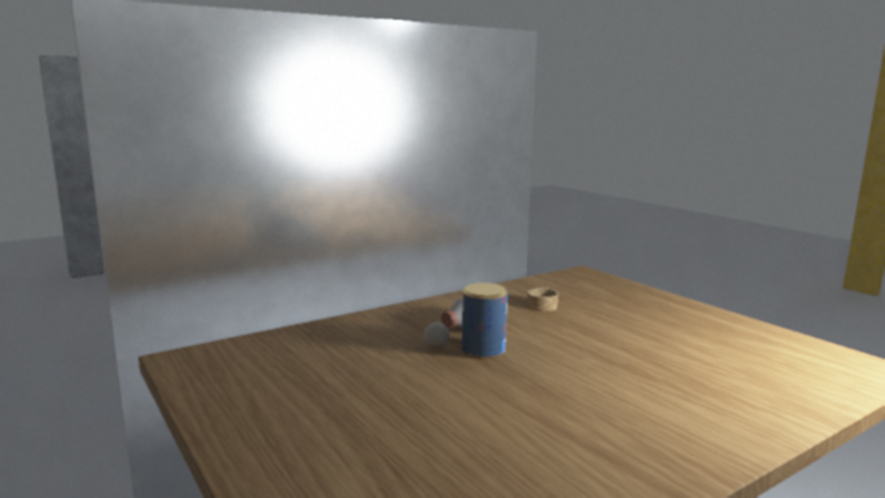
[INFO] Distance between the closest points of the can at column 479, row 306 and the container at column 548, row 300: 0.195 metres
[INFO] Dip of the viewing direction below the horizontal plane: 14°
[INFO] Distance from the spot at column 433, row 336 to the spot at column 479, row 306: 0.102 metres
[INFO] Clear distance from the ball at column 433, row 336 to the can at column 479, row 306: 0.022 metres
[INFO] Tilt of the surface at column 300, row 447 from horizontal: 0°
